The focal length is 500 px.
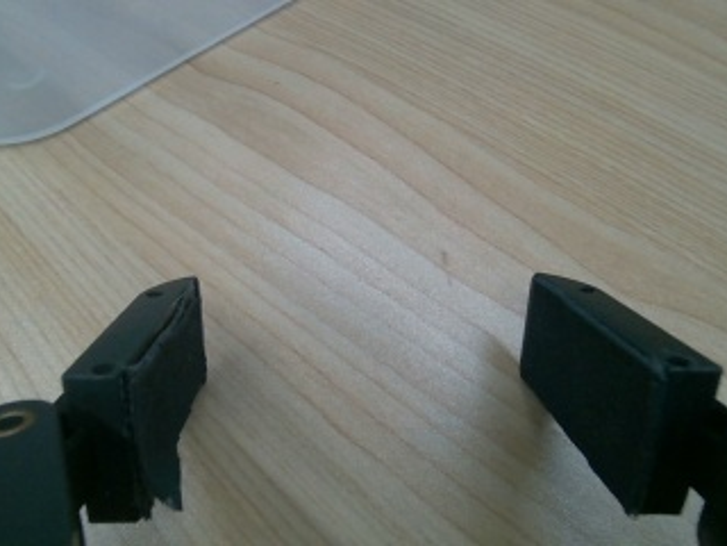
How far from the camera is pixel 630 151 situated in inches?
5.69

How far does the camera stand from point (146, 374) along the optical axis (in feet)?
0.206

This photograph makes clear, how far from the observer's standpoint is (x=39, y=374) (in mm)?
100

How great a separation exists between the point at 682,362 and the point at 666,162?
0.321ft

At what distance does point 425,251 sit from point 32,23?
0.493 feet

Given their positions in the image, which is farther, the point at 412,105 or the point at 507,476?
the point at 412,105

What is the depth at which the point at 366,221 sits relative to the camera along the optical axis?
126mm

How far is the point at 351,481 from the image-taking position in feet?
0.313

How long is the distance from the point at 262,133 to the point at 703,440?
119 mm

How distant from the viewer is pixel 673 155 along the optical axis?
14.5 centimetres

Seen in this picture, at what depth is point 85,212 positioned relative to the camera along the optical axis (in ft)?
0.396

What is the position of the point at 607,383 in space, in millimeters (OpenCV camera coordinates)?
(34, 16, 73)

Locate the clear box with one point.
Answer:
(57, 55)

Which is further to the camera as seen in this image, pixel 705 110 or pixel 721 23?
pixel 721 23

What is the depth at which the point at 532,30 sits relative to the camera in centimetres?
16.9

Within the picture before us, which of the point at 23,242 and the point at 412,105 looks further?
the point at 412,105

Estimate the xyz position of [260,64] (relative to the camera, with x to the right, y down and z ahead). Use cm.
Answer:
(-3.3, -6.5, 15.3)

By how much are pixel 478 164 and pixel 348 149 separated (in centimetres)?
3.6
